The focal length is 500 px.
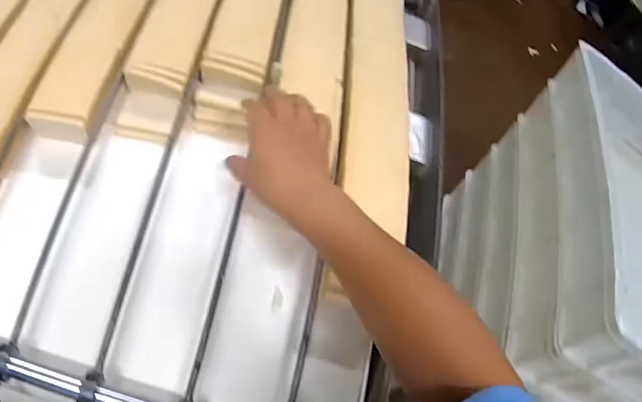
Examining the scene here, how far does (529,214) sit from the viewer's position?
37.28 inches

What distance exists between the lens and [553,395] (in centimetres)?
82.5

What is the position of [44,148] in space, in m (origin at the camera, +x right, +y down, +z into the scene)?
(-0.312, -0.074, 0.510)

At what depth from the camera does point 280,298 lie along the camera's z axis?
508 millimetres

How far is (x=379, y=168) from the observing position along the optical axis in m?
0.554

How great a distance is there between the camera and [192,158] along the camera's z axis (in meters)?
0.546

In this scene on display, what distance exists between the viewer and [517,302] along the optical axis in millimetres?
855

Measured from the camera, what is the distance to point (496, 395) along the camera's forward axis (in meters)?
0.294

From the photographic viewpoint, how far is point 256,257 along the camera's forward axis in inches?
20.68

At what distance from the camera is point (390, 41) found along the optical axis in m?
0.666
